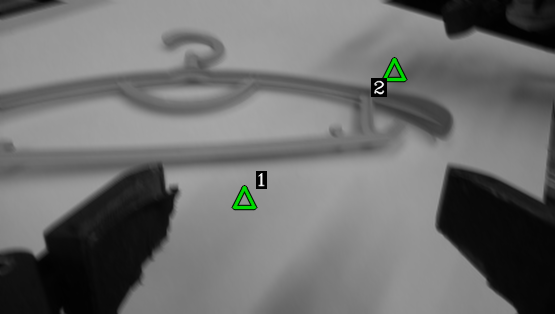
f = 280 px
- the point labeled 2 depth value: 0.307 m
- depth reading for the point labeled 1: 0.190 m
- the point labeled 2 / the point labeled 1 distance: 0.226 m
